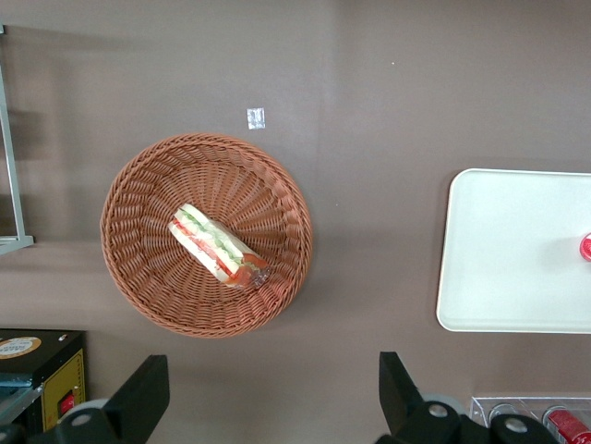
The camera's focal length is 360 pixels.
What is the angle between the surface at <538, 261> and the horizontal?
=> 1°
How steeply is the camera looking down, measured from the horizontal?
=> 81°
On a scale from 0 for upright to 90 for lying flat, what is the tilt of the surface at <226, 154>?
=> 26°
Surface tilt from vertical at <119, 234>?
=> 33°
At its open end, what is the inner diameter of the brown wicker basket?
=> 27.4cm
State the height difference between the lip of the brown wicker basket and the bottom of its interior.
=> 4.5cm
